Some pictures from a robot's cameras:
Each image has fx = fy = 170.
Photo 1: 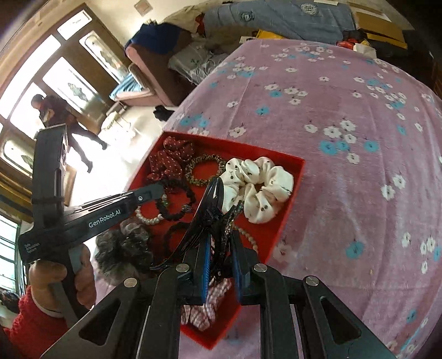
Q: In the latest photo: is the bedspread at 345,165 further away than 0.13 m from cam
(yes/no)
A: yes
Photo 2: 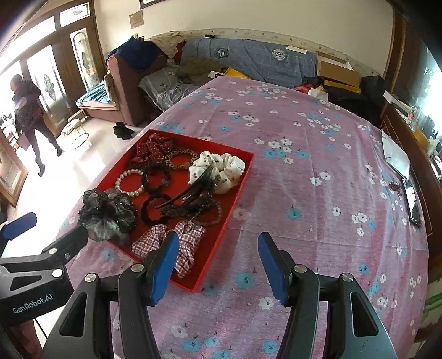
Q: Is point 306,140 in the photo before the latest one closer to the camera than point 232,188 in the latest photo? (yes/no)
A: yes
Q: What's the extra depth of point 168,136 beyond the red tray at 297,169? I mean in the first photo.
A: 0.096 m
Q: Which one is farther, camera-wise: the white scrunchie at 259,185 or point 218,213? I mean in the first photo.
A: the white scrunchie at 259,185
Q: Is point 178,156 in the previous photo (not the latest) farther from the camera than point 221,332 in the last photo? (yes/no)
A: yes
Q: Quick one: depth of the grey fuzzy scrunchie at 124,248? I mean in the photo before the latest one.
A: 0.190 m
